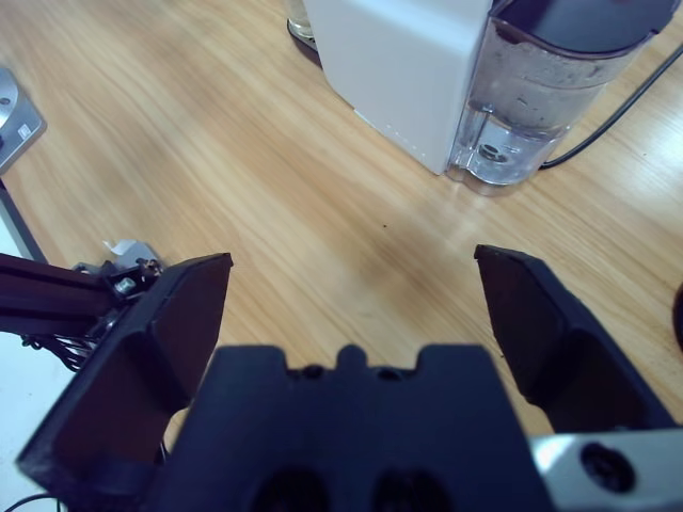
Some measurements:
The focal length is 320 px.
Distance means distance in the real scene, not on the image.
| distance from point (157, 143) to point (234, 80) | 0.12 m |
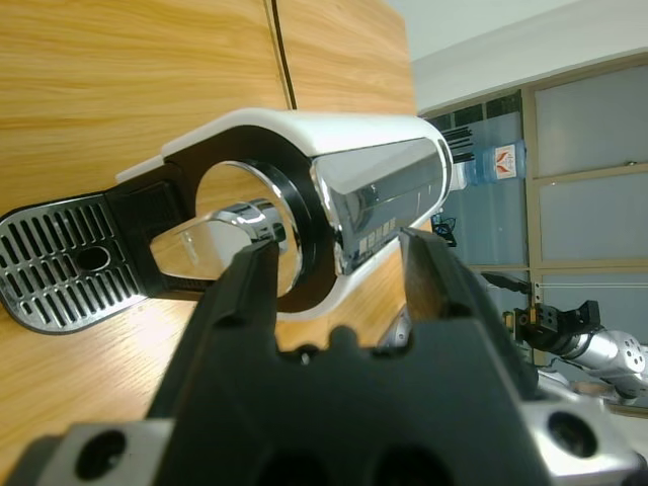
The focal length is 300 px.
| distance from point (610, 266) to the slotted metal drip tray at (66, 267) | 2.74 m |
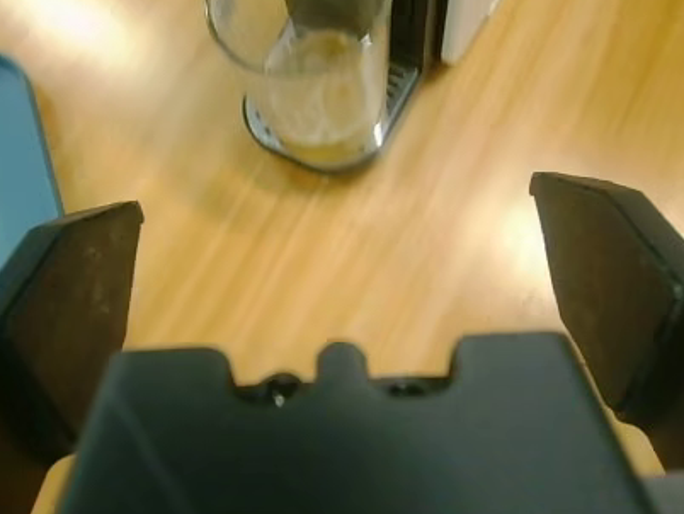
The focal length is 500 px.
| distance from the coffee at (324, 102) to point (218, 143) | 0.11 m |
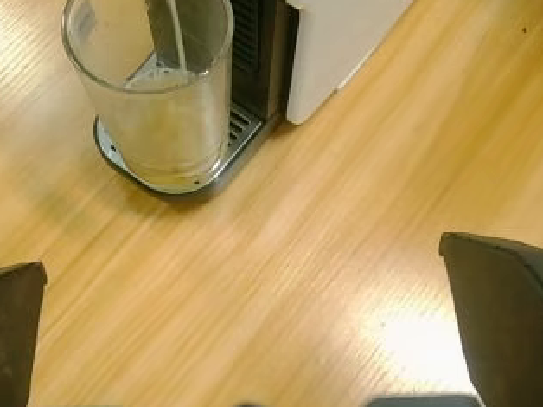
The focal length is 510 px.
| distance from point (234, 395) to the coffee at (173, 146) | 0.14 m |
